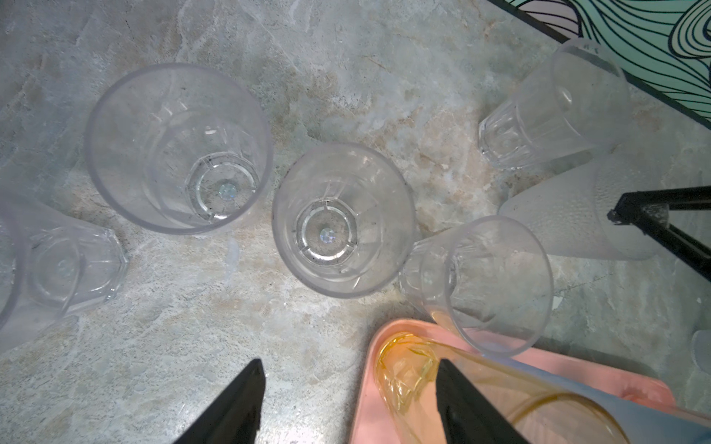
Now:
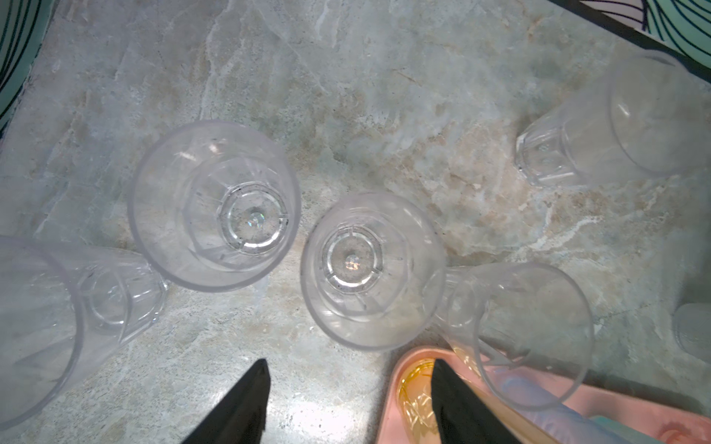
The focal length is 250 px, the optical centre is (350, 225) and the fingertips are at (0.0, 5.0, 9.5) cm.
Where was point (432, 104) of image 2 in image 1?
[401, 89]
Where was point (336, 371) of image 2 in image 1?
[312, 348]
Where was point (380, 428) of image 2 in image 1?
[357, 407]
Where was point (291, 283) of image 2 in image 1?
[264, 257]
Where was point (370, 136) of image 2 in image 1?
[343, 116]
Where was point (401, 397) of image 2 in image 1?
[379, 371]
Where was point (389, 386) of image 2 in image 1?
[366, 361]
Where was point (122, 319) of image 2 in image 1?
[70, 291]
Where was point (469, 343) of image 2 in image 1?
[445, 309]
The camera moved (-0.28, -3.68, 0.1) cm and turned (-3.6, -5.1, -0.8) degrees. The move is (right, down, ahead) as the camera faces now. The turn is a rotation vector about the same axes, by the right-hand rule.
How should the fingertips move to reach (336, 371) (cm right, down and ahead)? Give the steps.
Match in image 1: (312, 348)
Lens distortion: small
Without the rotation = (312, 348) rotated by (3.6, 5.1, 0.8) degrees = (334, 328)
Shift in y = 328 - 371 = -43 px
Pixels from centre = 328 - 225 = 103 px
Depth = (focal length × move down - pixels from centre × move ahead) / shift = (250 × (-3.68) - 103 × 0.1) / (-43) = (-920 - 10.3) / (-43) = -930.3 / (-43) = 21.6 cm
Right of the camera ≈ -1.2 cm
Down from the camera ≈ 11.8 cm
Offset = (right, down, depth) - fingertips = (-1.2, 11.8, 21.6) - (0.0, 5.0, 9.5) = (-1.2, 6.8, 12.1) cm
Between the fingers? no
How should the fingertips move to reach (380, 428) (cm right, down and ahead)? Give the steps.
Match in image 1: (357, 407)
Lens distortion: small
Without the rotation = (357, 407) rotated by (3.6, 5.1, 0.8) degrees = (376, 385)
Shift in y = 385 - 428 = -43 px
Pixels from centre = 385 - 225 = 160 px
Depth = (focal length × move down - pixels from centre × move ahead) / shift = (250 × (-3.68) - 160 × 0.1) / (-43) = (-920 - 16) / (-43) = -936 / (-43) = 21.8 cm
Right of the camera ≈ 2.6 cm
Down from the camera ≈ 16.6 cm
Offset = (right, down, depth) - fingertips = (2.6, 16.6, 21.8) - (0.0, 5.0, 9.5) = (2.6, 11.6, 12.3) cm
Between the fingers? no
